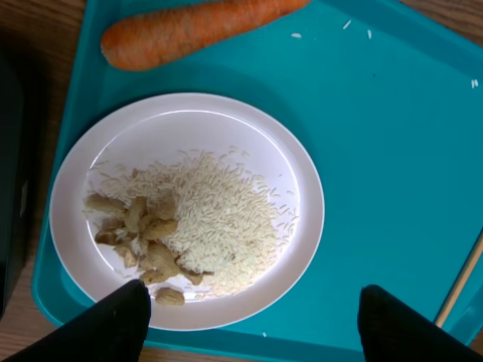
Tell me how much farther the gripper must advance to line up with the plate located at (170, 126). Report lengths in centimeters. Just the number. 13.6
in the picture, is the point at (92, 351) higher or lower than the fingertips lower
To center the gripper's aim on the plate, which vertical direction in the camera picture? up
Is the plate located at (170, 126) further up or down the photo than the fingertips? up
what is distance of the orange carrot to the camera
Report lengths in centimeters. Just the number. 17.0
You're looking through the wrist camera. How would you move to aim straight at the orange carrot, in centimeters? left: 5.4, up: 6.4
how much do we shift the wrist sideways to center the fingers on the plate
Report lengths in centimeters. left: 5.4
